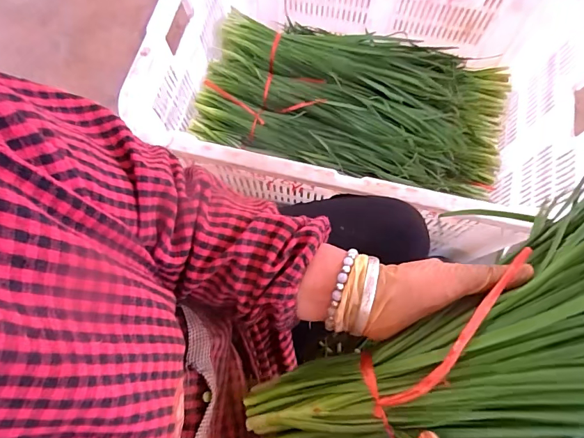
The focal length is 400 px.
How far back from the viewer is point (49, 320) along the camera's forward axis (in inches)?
7.20

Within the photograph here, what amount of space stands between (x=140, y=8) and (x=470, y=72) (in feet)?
2.943

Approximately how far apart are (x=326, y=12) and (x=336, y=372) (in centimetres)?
76.1

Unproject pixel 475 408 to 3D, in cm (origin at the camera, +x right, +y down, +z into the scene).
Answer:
(12.5, 13.0, 27.5)

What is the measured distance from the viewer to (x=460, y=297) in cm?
31.7

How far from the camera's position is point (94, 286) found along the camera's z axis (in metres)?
0.210

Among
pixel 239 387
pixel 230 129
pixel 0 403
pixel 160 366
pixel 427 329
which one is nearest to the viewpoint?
pixel 0 403

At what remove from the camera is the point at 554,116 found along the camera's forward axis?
68.1 cm

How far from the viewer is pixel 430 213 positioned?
2.031 feet

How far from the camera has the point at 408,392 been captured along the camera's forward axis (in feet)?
0.962

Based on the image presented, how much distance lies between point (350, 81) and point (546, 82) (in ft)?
1.214

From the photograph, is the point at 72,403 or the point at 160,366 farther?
the point at 160,366

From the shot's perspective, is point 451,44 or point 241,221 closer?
point 241,221

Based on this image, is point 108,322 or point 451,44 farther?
point 451,44

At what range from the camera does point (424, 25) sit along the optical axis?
0.801m

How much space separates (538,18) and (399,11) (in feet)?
0.800

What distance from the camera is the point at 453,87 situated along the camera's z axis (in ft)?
2.552

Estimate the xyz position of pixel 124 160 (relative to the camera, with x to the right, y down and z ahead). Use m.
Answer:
(-0.125, -0.044, 0.300)

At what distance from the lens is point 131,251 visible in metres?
0.268

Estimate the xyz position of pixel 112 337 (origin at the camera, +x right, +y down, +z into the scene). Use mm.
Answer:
(-97, 64, 215)

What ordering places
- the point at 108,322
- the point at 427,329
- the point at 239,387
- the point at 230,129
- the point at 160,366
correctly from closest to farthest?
the point at 108,322 → the point at 160,366 → the point at 427,329 → the point at 239,387 → the point at 230,129
